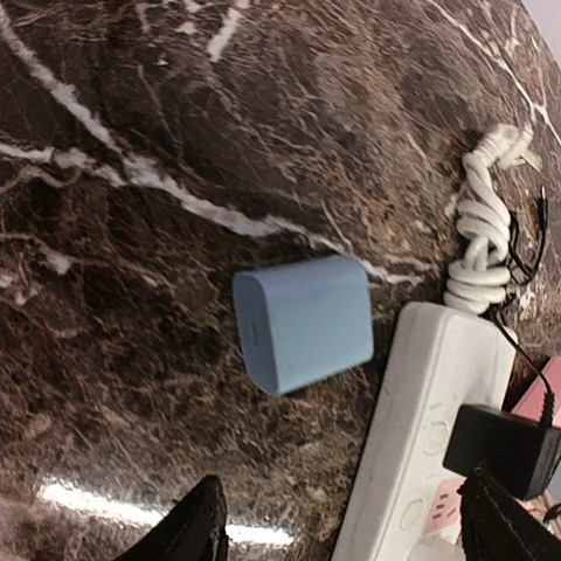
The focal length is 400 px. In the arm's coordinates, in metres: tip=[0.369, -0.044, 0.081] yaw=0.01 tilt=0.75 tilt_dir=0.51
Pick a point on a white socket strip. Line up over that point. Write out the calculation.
White socket strip: pixel (451, 357)
Where the gripper would land: (232, 412)
Error right in the image ≈ 0.091 m
Error up in the image ≈ 0.012 m
Image right, in the arm's axes = (cos(yaw), sin(yaw)) = (cos(0.01), sin(0.01)) = (1.000, 0.010)
Image up, in the arm's axes = (-sin(yaw), cos(yaw)) = (-0.010, 1.000)
Move = error right · image right + error up · image up = 0.091 · (1.000, 0.010) + 0.012 · (-0.010, 1.000) = (0.091, 0.013) m
New position = tip + move = (0.369, -0.044) + (0.091, 0.013) = (0.460, -0.031) m
Length of the move = √(0.091² + 0.013²) = 0.092 m
Lined up before moving (within 0.02 m)? 0.092 ≥ 0.02, so no
